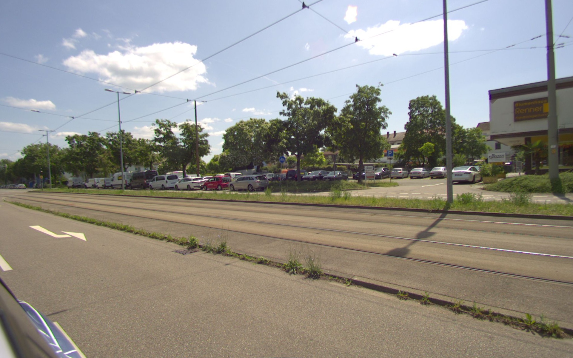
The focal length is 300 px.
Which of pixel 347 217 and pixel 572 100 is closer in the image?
pixel 347 217

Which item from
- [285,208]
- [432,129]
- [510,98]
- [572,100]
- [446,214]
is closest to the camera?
[446,214]

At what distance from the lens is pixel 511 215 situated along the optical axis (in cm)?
834

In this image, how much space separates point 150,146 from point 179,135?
186 inches

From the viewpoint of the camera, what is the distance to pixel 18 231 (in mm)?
9371

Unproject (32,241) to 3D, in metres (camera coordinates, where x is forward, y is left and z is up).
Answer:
(7.56, 6.33, -1.56)

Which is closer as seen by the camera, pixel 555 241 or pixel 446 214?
pixel 555 241

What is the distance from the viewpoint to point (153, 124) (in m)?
41.3

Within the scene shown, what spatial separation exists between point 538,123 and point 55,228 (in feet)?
93.7

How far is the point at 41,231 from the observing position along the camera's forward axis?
940 cm

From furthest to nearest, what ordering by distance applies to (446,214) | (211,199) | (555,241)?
1. (211,199)
2. (446,214)
3. (555,241)

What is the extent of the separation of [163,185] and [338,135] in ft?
77.2

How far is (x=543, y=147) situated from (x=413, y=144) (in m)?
36.8

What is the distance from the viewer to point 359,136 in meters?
29.9

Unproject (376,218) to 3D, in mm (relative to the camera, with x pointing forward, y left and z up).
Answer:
(9122, -2896, -1217)

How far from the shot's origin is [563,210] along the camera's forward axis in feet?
25.9

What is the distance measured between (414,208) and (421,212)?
34cm

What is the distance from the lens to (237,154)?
6175cm

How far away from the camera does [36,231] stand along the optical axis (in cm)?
943

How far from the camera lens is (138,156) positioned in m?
45.5

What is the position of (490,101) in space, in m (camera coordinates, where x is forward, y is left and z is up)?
(22.96, -16.06, 5.72)

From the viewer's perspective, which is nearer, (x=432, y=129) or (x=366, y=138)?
(x=366, y=138)

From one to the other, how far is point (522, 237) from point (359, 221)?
372 cm
